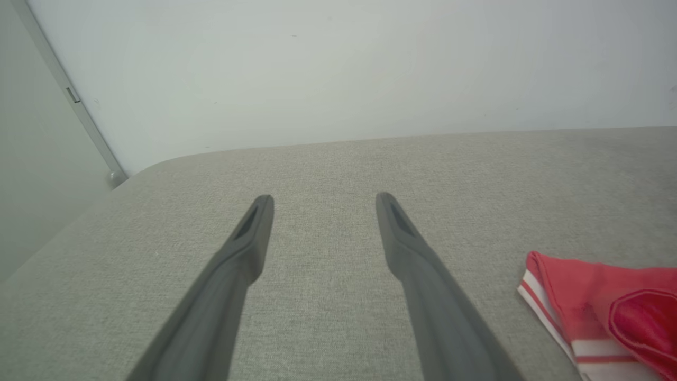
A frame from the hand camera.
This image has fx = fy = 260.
**Of the two, the pale wall @ (338, 69) and the spot at (416, 209), which is closest to the camera?**
The spot at (416, 209)

**Along the viewing direction, how far away is the spot at (255, 177) (inches)?**
Around 14.0 inches

**How far into the scene is the spot at (198, 123), counting from the camera (inches)?**
Around 25.1 inches

